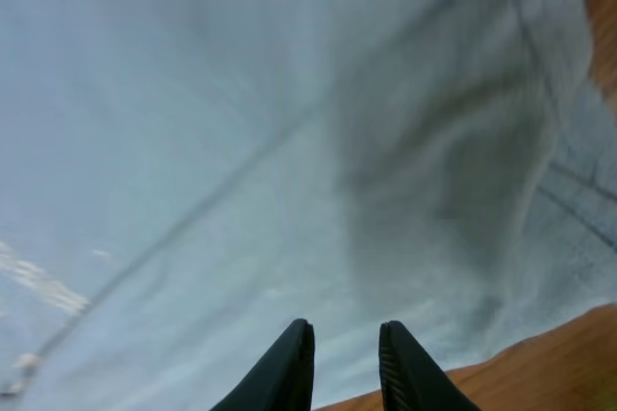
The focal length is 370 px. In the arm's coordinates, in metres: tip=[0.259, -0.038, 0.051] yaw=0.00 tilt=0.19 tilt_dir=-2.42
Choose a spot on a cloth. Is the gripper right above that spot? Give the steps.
Cloth: pixel (352, 164)
Going straight down, the gripper lands at: (368, 211)
Error right in the picture ≈ -0.007 m
Error up in the picture ≈ 0.020 m
Picture right, in the arm's axes = (cos(yaw), sin(yaw)) = (cos(0.00), sin(0.00)) = (1.000, 0.000)
Picture up, in the arm's axes = (-sin(yaw), cos(yaw)) = (0.000, 1.000)
Move = error right × picture right + error up × picture up = -0.007 × (1.000, 0.000) + 0.020 × (0.000, 1.000) = (-0.007, 0.020) m
Target = tip + move = (0.259, -0.038) + (-0.007, 0.020) = (0.252, -0.018) m
Distance to move = √((-0.007)² + 0.020²) = 0.021 m
Lined up (within 0.02 m)? 0.021 ≥ 0.02, so no
